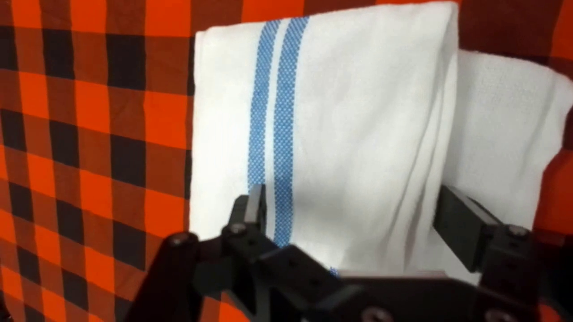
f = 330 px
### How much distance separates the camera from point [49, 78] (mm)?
305 mm or so.

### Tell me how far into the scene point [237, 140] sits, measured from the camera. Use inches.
6.7 in, roughly.

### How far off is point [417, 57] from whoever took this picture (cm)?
I'd say 13.1 cm.

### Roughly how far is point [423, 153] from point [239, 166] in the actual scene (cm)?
Just about 8.9 cm.

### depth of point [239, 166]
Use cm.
Close to 17.2 cm.

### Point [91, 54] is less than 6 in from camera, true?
No.

